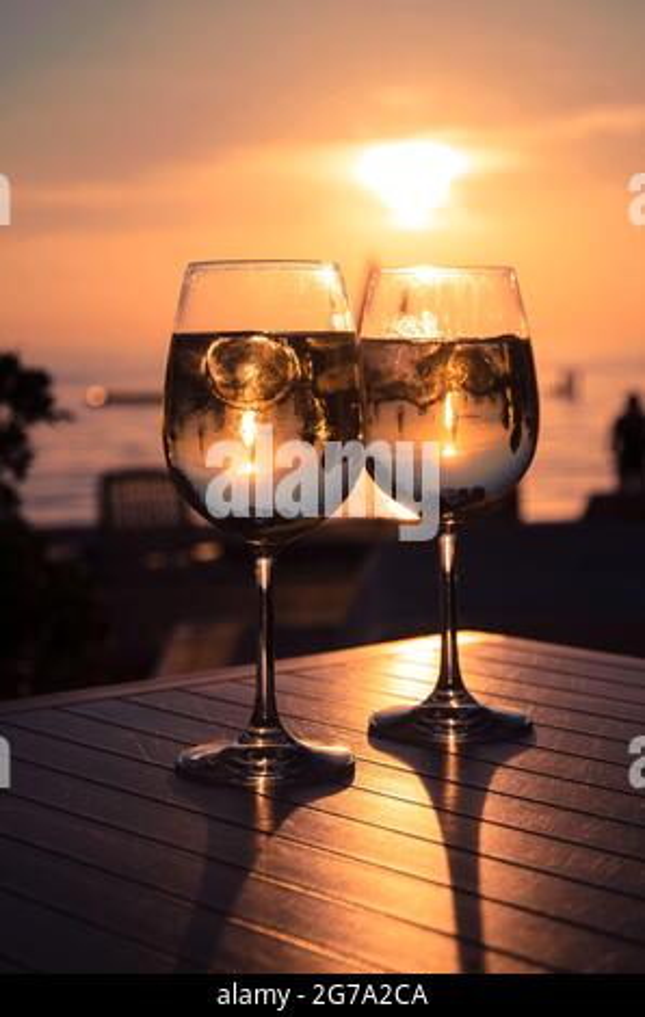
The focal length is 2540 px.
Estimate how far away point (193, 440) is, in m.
0.984
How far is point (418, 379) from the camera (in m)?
1.048
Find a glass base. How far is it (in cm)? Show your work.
Location: (267, 762)
Opposite edges: (176, 762), (353, 762)
Size in pixels = 353 - 176 = 177 px
Real size ≈ 7.0 cm
Distance = focal length * real size / size in pixels = 2540 * 7.0 / 177 = 100.5 cm
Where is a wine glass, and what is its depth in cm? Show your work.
Location: (239, 448)
Opposite edges: (260, 262), (260, 782)
Size in pixels = 782 - 262 = 520 px
Real size ≈ 20.2 cm
Distance = focal length * real size / size in pixels = 2540 * 20.2 / 520 = 98.7 cm
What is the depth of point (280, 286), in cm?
99.9
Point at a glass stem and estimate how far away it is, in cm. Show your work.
Location: (265, 652)
Opposite edges: (265, 552), (265, 732)
Size in pixels = 732 - 552 = 180 px
Real size ≈ 7.3 cm
Distance = focal length * real size / size in pixels = 2540 * 7.3 / 180 = 103.0 cm
